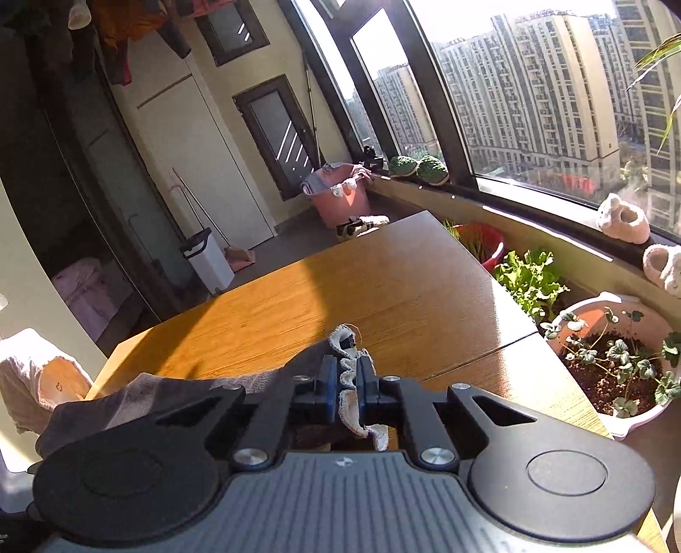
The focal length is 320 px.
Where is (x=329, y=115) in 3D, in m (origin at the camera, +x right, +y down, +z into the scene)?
(-0.126, -1.434, 2.331)

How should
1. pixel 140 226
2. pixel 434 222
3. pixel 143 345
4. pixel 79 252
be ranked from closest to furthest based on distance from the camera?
pixel 434 222 → pixel 143 345 → pixel 79 252 → pixel 140 226

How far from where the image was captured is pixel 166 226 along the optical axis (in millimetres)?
2270

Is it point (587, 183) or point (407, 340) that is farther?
point (587, 183)

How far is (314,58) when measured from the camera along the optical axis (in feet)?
6.677

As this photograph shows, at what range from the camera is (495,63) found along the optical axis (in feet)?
2.508

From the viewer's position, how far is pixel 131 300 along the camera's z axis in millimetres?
2069

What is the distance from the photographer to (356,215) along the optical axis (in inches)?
80.16

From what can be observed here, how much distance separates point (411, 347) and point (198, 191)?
8.331 feet

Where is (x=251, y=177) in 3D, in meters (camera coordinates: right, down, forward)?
(-0.752, -0.923, 2.391)

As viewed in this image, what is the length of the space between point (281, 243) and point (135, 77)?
1952 mm

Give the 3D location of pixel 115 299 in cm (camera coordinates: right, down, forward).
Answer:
(-167.8, 5.6, 190.3)

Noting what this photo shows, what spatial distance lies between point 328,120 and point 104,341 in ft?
7.724

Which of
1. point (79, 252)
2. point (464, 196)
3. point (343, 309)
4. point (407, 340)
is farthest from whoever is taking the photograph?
point (79, 252)

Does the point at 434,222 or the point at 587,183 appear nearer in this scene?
the point at 434,222

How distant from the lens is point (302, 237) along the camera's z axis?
7.568 feet

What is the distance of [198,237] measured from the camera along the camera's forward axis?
6.614 ft

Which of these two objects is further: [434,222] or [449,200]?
[449,200]

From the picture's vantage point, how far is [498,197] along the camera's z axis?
103.7 cm

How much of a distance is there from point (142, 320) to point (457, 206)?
2212mm

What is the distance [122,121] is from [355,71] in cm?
189.6

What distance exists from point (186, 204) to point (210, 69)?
3.753 ft

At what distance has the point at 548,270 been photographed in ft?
2.509
